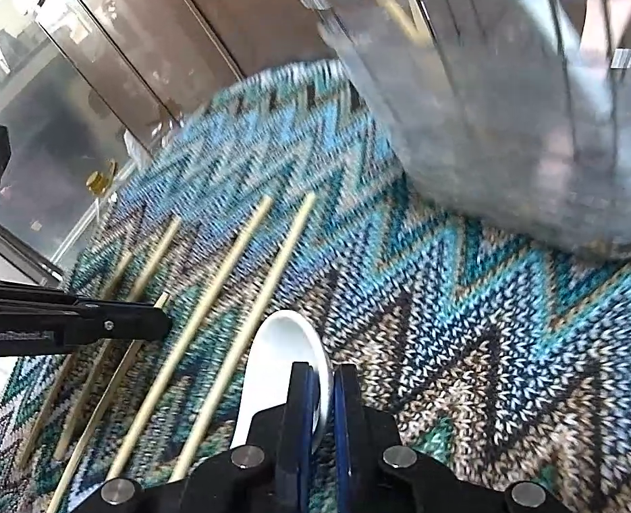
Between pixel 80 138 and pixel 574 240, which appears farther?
pixel 80 138

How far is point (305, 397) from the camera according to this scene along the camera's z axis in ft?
0.330

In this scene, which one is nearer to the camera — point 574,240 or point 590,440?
point 590,440

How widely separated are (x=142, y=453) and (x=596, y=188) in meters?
0.234

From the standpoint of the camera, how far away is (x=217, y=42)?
0.429 m

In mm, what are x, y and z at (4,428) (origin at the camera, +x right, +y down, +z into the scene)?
(-276, 148, 267)

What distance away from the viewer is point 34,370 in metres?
0.292

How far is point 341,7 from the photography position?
0.129 meters

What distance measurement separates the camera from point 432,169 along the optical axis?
0.170 m

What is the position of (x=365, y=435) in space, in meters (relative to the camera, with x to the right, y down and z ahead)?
(0.011, 0.039, 0.085)

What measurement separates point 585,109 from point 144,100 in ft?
2.463

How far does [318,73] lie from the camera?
1.144ft

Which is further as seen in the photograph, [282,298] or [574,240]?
[282,298]

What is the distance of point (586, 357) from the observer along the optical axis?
0.121 m

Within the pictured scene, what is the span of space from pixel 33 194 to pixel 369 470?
1845 mm

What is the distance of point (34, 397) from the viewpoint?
0.877 ft

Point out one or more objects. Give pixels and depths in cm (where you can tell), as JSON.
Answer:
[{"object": "white spoon", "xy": [277, 370]}, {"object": "holder", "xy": [537, 147], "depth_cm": 11.7}]

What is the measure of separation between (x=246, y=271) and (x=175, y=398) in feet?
0.266
